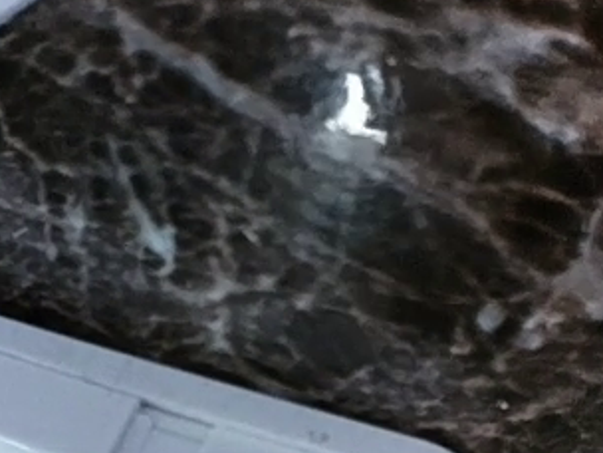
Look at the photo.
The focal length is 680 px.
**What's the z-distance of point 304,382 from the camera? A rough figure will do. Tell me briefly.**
Point 304,382 lies at roughly 7 centimeters from the camera.

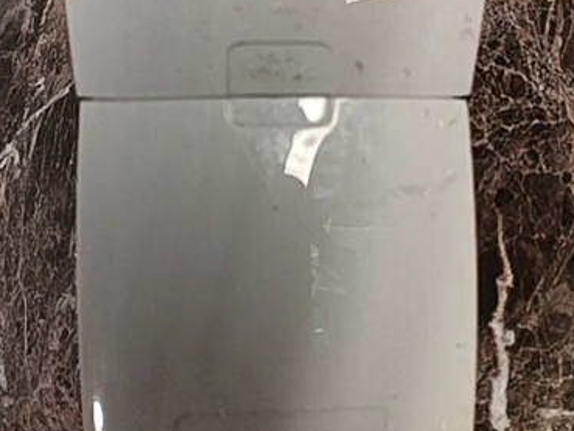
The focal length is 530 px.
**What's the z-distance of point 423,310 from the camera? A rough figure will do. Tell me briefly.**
Point 423,310 lies at roughly 7 centimeters from the camera.

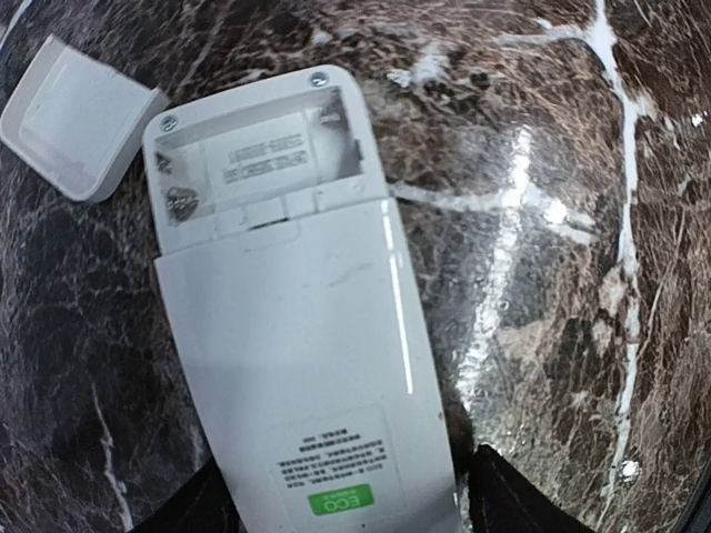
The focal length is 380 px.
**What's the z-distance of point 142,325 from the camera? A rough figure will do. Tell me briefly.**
Point 142,325 lies at roughly 9 centimeters from the camera.

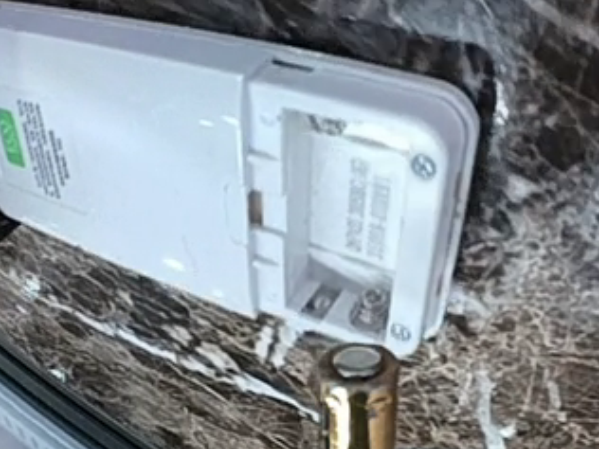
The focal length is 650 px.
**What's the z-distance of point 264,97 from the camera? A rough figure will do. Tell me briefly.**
Point 264,97 lies at roughly 10 centimeters from the camera.

